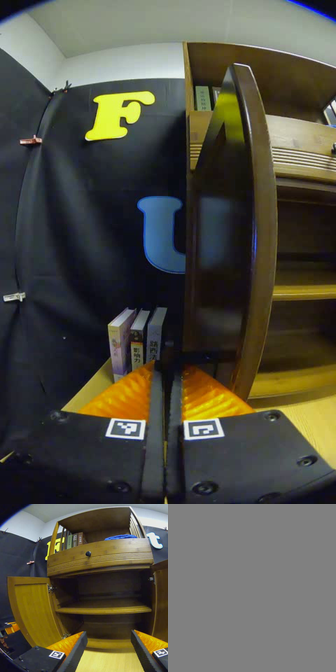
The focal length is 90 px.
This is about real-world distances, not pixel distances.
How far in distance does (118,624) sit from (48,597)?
26.69 inches

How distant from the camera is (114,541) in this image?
0.358 metres

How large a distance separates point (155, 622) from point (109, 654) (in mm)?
418

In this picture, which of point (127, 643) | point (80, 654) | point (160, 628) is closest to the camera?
point (80, 654)

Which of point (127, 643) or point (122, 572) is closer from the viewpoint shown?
point (127, 643)

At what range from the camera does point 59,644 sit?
98 mm

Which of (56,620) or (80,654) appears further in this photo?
(56,620)

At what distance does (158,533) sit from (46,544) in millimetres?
1551

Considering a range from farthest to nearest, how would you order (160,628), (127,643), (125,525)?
(125,525), (127,643), (160,628)

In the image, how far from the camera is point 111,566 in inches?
14.86

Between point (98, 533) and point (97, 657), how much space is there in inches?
48.34

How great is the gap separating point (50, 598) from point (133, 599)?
0.583 m

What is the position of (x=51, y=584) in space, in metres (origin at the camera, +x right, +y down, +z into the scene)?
(-0.208, -0.024, 0.546)

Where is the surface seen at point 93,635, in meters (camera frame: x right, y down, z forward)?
(0.052, 0.436, 0.637)

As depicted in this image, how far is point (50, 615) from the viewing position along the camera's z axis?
0.510 m

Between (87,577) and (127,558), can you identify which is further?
(87,577)

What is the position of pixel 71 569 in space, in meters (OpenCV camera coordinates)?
(-0.067, -0.103, 0.443)

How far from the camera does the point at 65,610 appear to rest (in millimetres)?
554

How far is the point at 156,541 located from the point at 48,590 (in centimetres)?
128.7

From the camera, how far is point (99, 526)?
0.687m

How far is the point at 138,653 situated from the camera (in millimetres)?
72

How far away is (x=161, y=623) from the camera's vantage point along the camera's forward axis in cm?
23.0

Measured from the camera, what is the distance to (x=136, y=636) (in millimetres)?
98
